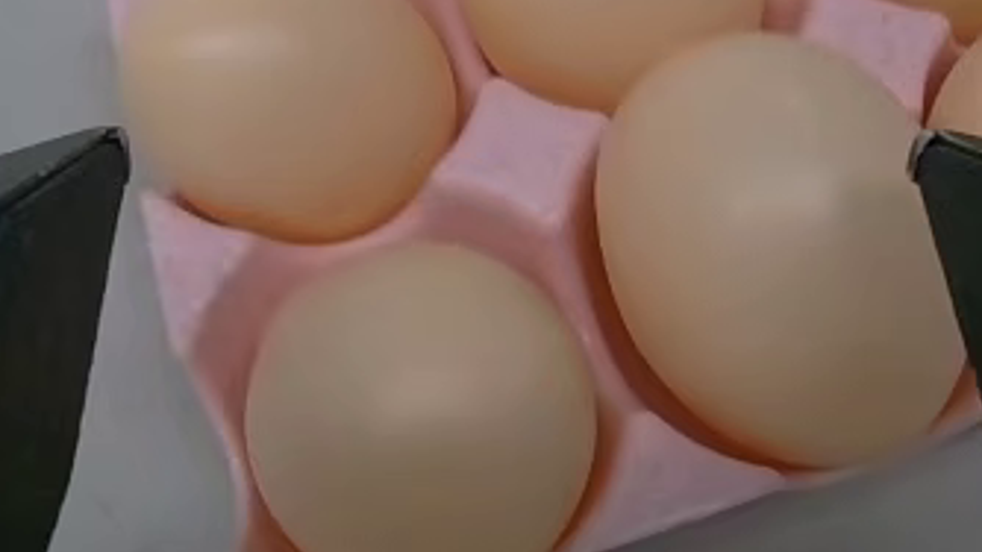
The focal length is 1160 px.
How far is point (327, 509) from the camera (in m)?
0.125
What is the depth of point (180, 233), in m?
0.146
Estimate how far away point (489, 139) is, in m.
0.149
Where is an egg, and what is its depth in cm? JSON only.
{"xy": [768, 245], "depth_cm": 12.4}
